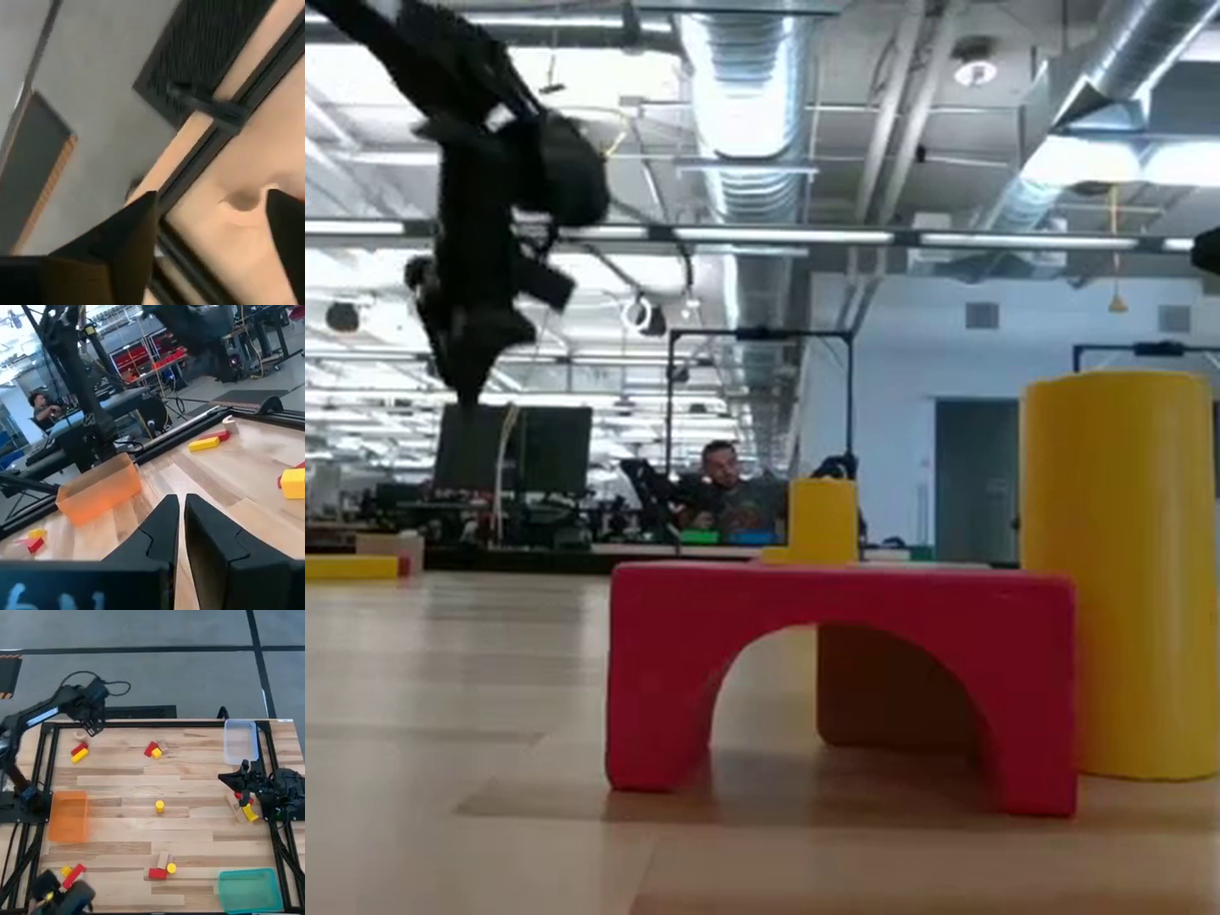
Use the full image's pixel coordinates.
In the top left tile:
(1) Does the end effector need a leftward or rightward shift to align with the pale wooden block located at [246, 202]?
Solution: It's right for the pale wooden block located at [246, 202].
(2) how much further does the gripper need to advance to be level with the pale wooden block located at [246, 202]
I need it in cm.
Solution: Roughly 13.6 cm ahead of the tips.
